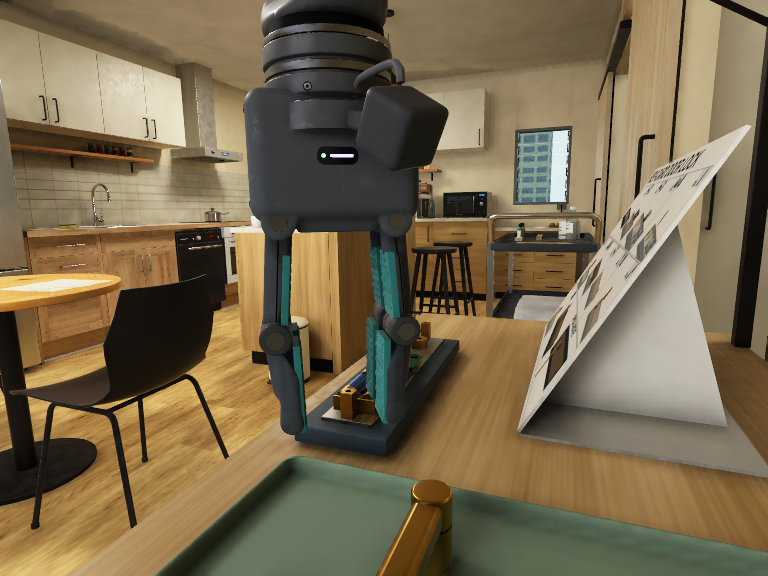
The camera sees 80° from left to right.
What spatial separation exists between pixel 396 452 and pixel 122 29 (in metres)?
4.713

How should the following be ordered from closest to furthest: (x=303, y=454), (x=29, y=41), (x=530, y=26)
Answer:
(x=303, y=454) → (x=29, y=41) → (x=530, y=26)

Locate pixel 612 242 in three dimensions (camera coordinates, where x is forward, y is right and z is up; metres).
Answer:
(0.648, 0.322, 0.064)

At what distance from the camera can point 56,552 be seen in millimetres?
1397

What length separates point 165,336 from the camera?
141.1cm

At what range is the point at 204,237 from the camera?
4.492 meters

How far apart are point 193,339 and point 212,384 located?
1.338 metres

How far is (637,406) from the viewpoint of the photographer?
0.461 metres

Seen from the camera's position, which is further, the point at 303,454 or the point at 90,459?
the point at 90,459

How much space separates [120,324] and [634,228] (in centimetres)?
127.6

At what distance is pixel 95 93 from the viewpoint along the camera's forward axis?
12.072ft

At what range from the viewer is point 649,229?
1.423 ft

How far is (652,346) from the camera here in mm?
447

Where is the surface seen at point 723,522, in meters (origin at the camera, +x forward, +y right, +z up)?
(0.307, 0.227, -0.157)

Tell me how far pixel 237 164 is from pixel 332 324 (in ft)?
12.349

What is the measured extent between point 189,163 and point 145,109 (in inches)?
37.69

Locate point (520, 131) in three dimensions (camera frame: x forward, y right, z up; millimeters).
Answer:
(5197, 1541, 1767)

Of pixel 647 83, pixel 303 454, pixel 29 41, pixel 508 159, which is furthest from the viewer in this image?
pixel 508 159

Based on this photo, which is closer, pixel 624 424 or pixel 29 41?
pixel 624 424

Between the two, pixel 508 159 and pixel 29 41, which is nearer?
pixel 29 41

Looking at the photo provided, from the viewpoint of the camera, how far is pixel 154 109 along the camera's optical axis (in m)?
4.210

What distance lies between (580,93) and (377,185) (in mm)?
5542

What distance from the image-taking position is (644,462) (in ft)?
1.250
